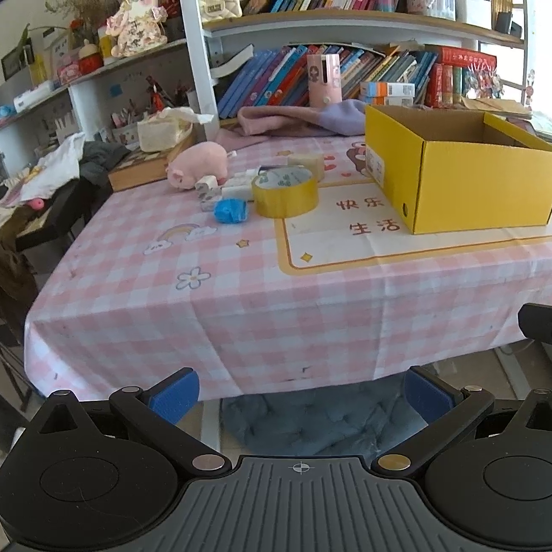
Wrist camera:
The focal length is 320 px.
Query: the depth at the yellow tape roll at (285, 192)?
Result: 15.1 in.
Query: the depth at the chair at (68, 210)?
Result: 22.0 in.
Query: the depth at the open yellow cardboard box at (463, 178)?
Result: 12.1 in.
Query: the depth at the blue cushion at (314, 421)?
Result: 34.4 in.
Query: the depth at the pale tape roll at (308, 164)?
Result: 18.2 in.
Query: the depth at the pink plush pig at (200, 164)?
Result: 18.8 in.
